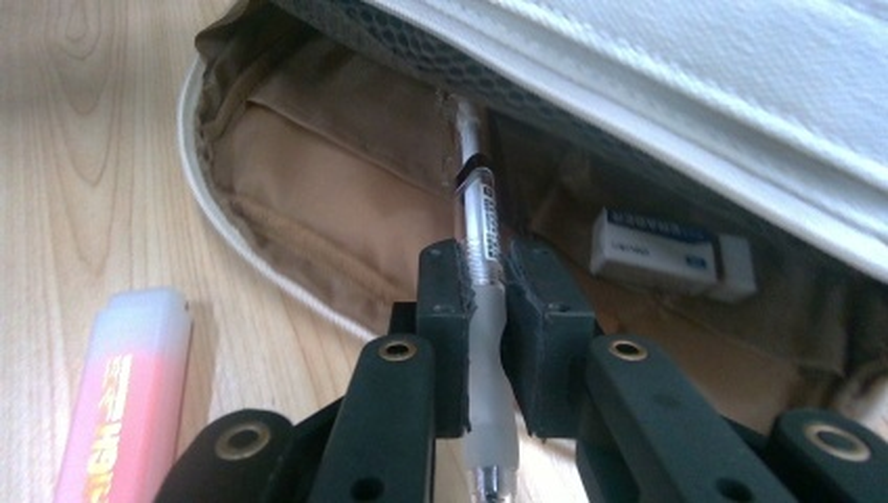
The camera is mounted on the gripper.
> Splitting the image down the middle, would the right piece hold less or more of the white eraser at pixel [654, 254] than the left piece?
More
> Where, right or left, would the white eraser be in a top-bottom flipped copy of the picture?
Right
